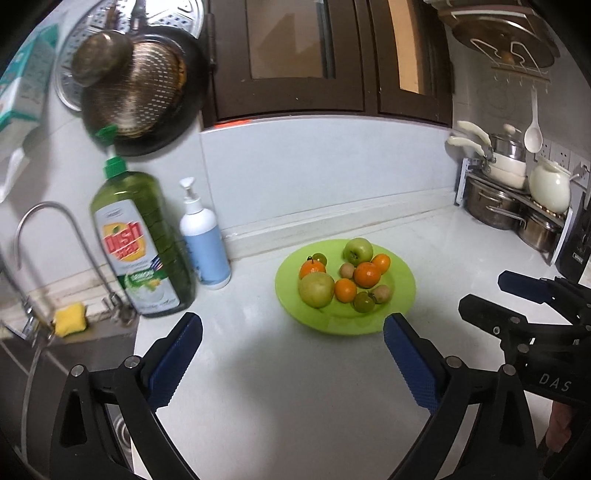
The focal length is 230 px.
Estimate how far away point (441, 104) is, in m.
0.50
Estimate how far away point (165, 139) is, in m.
0.28
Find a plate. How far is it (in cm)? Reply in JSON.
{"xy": [337, 319], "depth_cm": 28.8}
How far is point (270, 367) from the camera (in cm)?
24.7
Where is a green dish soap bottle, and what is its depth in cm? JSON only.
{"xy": [144, 250], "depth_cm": 25.3}
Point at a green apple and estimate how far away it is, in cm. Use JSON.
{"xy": [358, 250], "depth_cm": 36.4}
